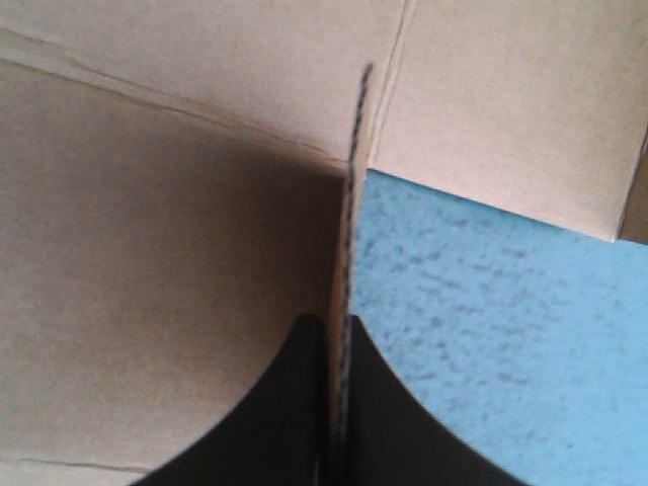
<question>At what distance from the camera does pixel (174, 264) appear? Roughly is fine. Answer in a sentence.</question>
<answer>Along the camera's viewing axis, pixel (174, 264) is 16 cm out.</answer>
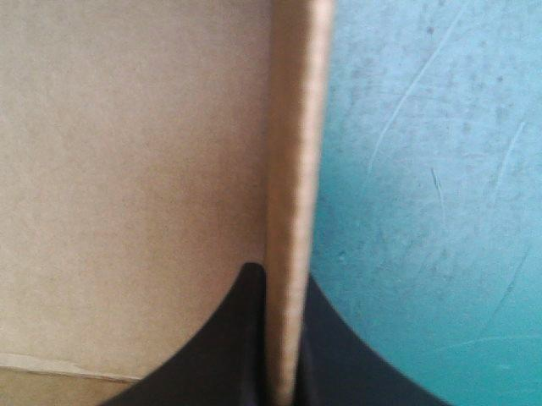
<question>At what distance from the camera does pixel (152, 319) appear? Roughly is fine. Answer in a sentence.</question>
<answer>Along the camera's viewing axis, pixel (152, 319) is 18 cm out.</answer>
